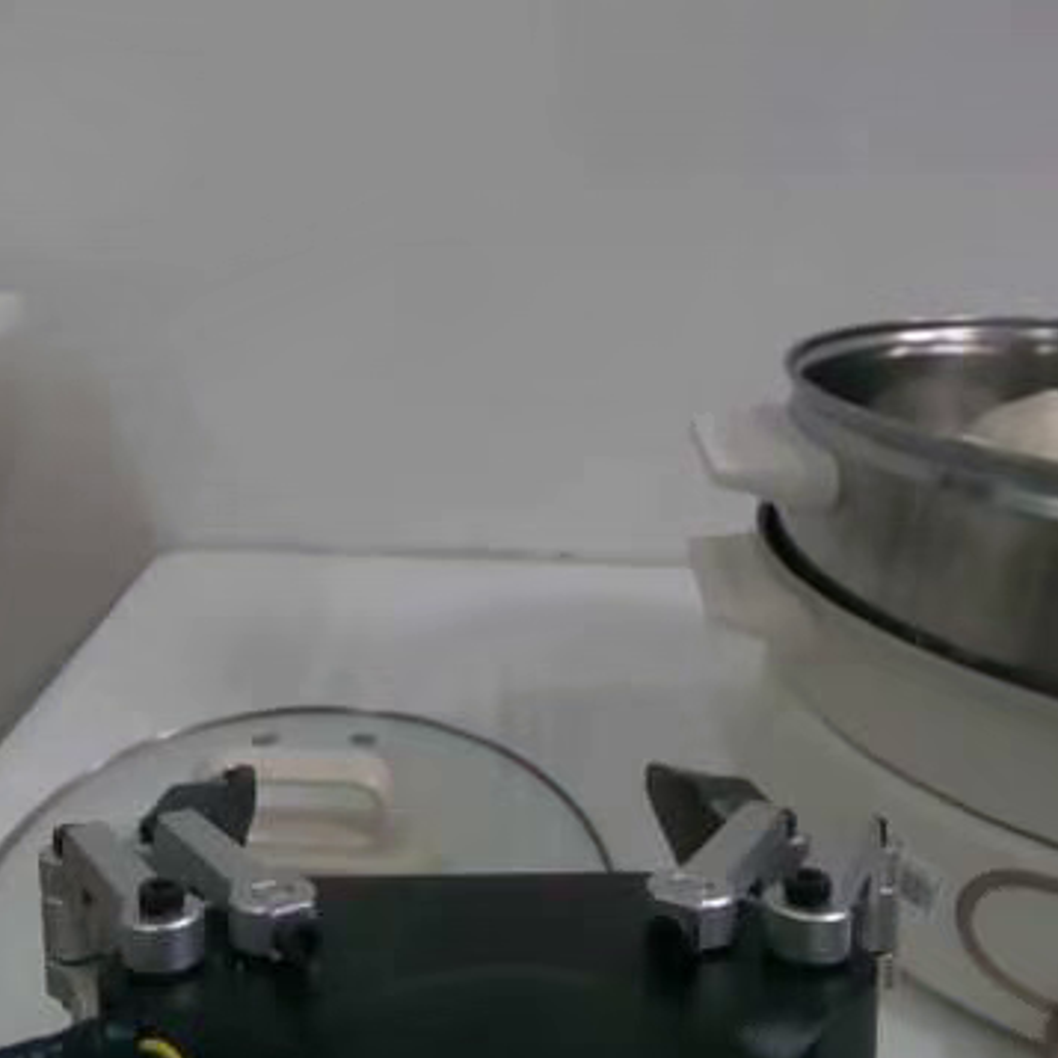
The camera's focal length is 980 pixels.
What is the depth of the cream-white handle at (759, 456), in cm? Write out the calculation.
Real span: about 4.7 cm
Edge pixels: (703, 456), (834, 456)
Span in the image = 834 - 703 = 131 px
Distance = focal length * real span / span in the image = 980 * 4.7 / 131 = 35.2 cm
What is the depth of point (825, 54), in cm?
60.9
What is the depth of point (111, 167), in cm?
68.0
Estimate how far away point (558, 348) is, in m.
0.699
